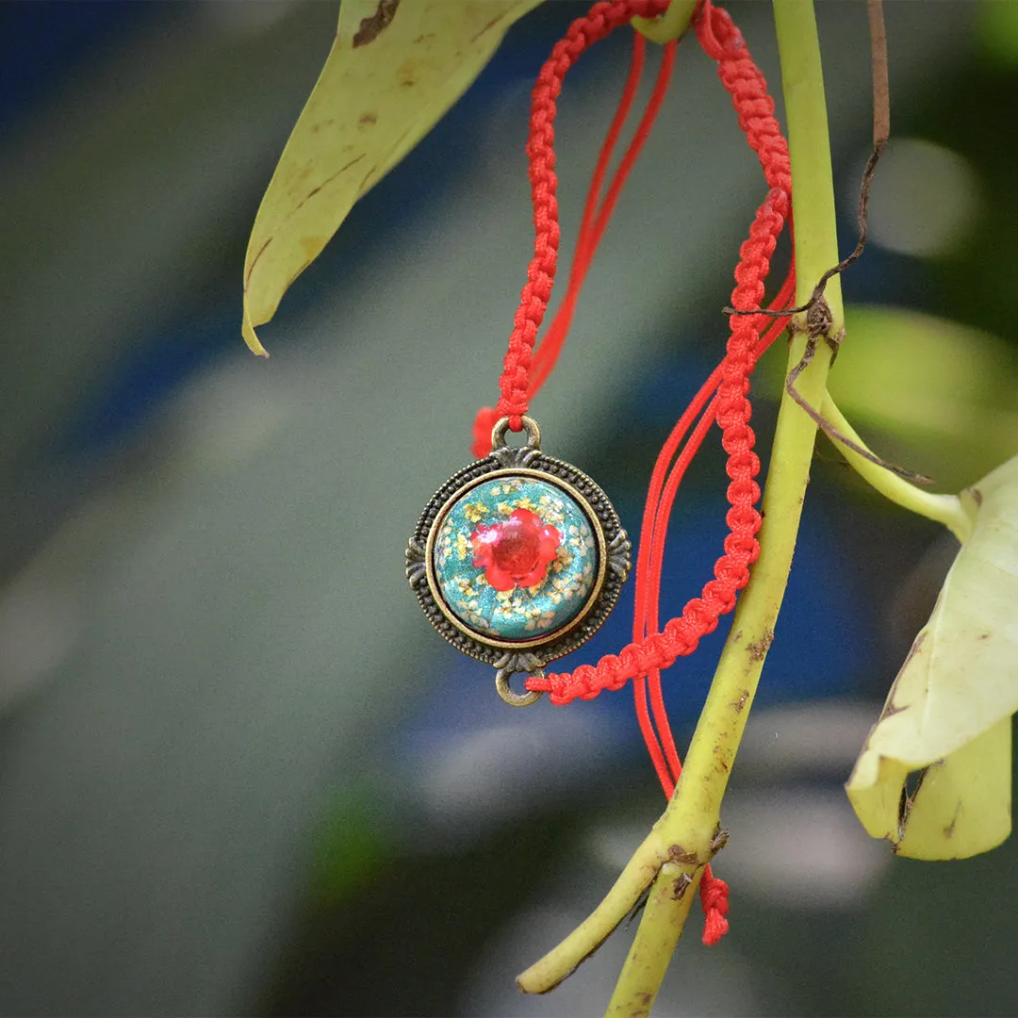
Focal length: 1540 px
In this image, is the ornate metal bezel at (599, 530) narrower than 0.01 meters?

no

